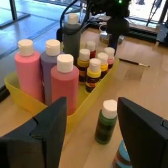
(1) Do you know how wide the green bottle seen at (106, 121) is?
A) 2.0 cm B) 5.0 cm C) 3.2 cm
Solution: C
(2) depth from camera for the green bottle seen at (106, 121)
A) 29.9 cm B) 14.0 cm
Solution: A
